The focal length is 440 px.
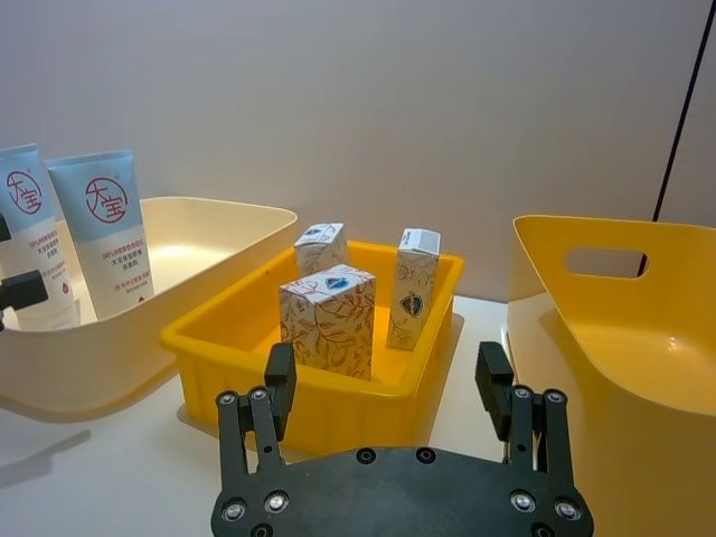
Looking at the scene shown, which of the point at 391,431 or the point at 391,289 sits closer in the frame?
the point at 391,431

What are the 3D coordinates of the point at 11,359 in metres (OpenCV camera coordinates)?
(-0.237, 0.062, 0.297)

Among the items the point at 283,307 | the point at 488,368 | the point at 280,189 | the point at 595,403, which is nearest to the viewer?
the point at 488,368

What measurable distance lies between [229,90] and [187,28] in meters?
0.09

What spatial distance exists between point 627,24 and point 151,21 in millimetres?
534

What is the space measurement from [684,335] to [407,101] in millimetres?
366

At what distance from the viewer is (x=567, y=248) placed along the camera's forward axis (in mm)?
435

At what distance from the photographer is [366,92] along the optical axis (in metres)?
0.49

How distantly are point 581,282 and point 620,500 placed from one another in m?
0.29

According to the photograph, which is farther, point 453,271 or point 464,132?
point 464,132

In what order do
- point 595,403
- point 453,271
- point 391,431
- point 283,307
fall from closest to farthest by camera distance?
point 595,403 → point 391,431 → point 283,307 → point 453,271

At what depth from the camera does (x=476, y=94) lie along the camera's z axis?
44.8 centimetres

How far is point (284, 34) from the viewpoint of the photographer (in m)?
0.49

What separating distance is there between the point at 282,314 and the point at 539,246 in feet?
0.90

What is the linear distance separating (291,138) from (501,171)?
0.827ft

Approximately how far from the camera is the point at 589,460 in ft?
0.68

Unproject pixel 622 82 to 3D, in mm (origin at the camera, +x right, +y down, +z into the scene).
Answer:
(242, -172, 402)

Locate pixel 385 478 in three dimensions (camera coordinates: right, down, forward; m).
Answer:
(0.007, 0.055, 0.114)

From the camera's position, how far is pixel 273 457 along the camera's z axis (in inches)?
5.22

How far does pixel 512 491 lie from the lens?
11.1 cm

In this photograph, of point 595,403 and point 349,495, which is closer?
point 349,495

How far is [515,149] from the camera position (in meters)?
0.45

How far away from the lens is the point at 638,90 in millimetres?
400
